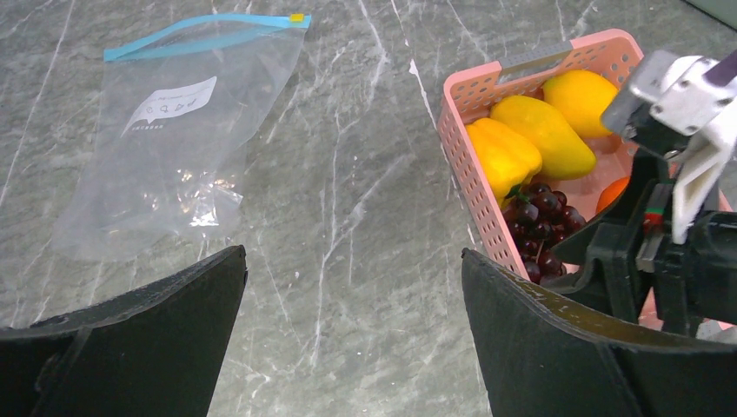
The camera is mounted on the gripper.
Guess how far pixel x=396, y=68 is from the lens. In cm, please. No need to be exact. Maybe 46 centimetres.
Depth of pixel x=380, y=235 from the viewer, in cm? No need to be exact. 41 centimetres or so.
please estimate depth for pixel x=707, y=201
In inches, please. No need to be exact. Around 7 inches.
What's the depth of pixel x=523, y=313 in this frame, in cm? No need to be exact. 9 centimetres.
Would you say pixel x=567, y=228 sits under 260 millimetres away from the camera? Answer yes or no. no
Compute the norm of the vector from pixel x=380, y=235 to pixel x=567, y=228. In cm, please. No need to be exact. About 19 centimetres apart.
